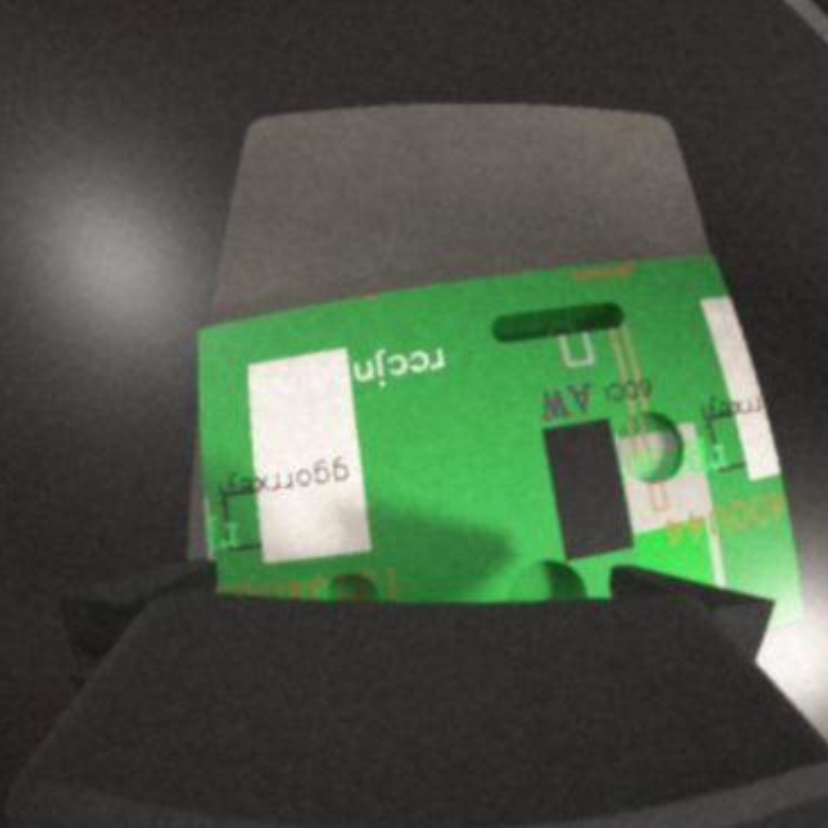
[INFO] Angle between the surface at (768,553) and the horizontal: 0 degrees
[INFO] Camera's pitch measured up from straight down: 16 degrees
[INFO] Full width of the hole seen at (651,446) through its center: 2.4 cm
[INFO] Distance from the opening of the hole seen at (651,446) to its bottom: 0.6 cm
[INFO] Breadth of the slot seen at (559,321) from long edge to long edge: 1.0 cm
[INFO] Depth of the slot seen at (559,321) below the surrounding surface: 1.2 cm
